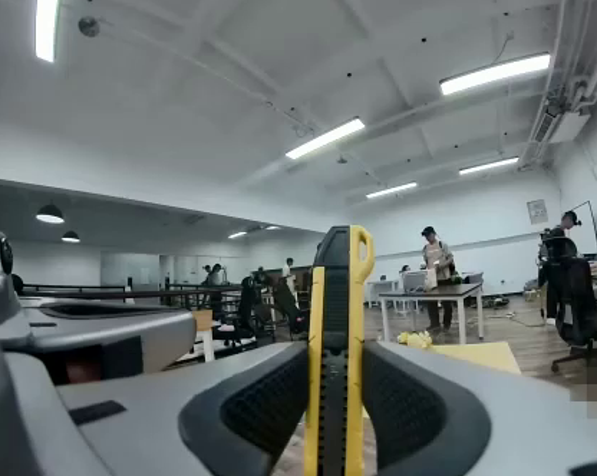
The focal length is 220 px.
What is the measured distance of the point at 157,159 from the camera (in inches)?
102.43

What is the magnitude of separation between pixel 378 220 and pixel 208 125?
15.095 feet

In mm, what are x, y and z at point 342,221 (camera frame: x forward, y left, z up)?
(5684, -1160, 443)

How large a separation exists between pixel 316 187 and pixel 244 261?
10.142 ft

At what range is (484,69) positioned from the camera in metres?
1.183

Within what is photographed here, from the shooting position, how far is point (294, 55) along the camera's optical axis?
210.7 cm

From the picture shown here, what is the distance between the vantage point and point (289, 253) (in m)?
6.300

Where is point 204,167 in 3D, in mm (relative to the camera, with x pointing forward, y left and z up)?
(3084, 1407, 1036)

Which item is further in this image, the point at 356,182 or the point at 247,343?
the point at 356,182

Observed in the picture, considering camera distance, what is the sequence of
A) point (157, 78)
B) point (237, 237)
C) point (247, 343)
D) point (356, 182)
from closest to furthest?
point (157, 78) → point (247, 343) → point (356, 182) → point (237, 237)

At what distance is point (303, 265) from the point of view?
6.033 metres

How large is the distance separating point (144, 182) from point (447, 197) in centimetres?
589.9

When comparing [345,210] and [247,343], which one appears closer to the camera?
[247,343]

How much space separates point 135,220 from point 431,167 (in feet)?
22.859

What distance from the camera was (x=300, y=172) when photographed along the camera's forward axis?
4.628 metres

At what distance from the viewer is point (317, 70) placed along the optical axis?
7.544 ft

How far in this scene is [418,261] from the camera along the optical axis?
489.9 cm
